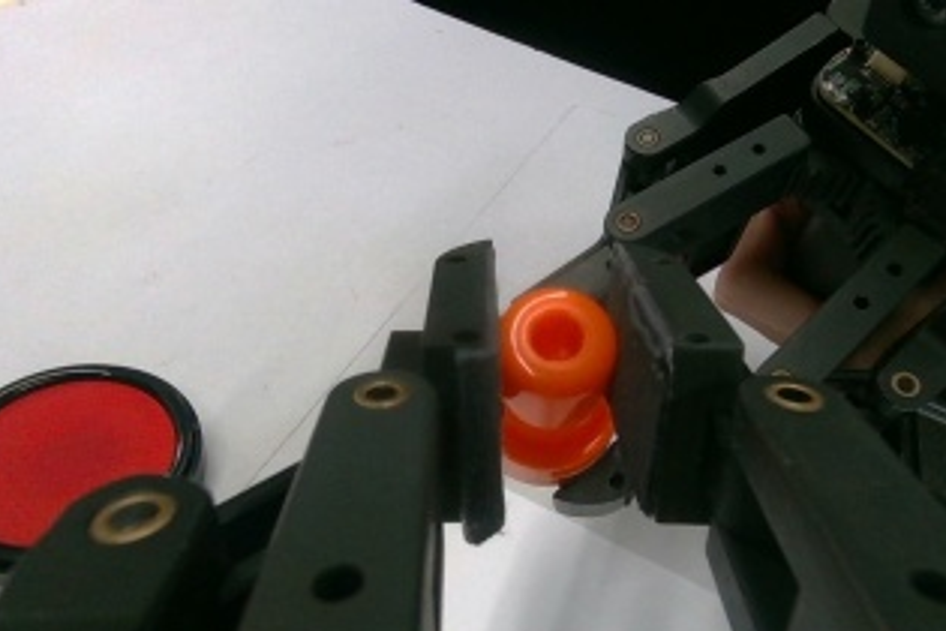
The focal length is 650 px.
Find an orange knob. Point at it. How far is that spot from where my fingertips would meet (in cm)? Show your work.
Where the fingertips would meet: at (536, 332), depth ≈ 10.8 cm
Orange knob: at (557, 344), depth ≈ 10.5 cm
Ahead = object depth - fingertip depth = 10.5 - 10.8 = -0.3 cm
Right of the fingertips ≈ 0.3 cm
Down from the fingertips ≈ 0.2 cm
Distance = √(ahead² + right² + down²) = √((-0.3)² + 0.3² + 0.2²) = 0.5 cm
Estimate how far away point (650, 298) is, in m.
0.092
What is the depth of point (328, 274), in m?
0.271
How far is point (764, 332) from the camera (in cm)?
19.1
